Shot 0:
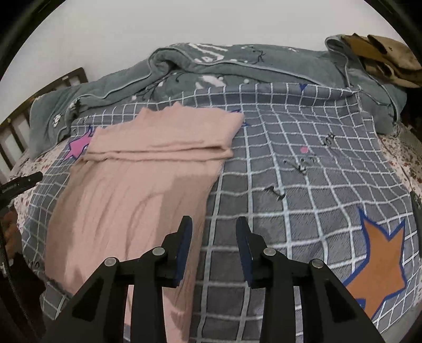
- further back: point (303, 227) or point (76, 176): point (76, 176)
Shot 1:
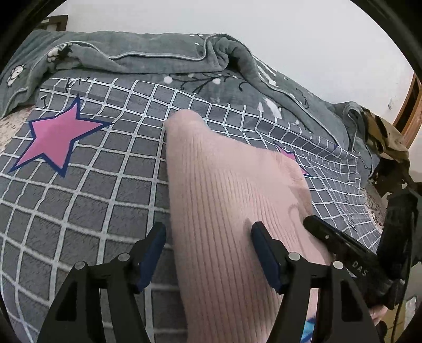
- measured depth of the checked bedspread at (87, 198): 12.9 cm
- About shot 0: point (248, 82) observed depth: 39.4 cm
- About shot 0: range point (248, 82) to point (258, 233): 40.8 cm
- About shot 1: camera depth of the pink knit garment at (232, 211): 11.9 cm
